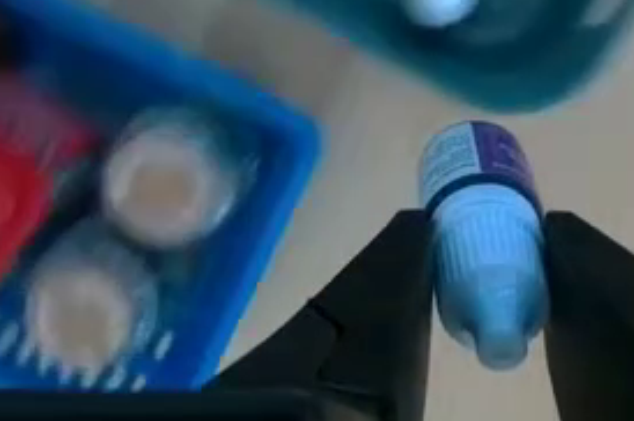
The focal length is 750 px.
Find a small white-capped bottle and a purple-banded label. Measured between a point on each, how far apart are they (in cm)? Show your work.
Small white-capped bottle: pixel (480, 197), depth ≈ 10.2 cm
Purple-banded label: pixel (475, 149), depth ≈ 11.4 cm
Difference in the image plane ≈ 0.6 cm
Depth difference = 11.4 - 10.2 = 1.2 cm
Straight-line distance = √(difference in the image plane² + depth difference²) = √(0.6² + 1.2²) = 1.3 cm
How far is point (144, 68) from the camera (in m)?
0.197
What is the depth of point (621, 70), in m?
0.257
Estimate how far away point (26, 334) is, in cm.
20.6
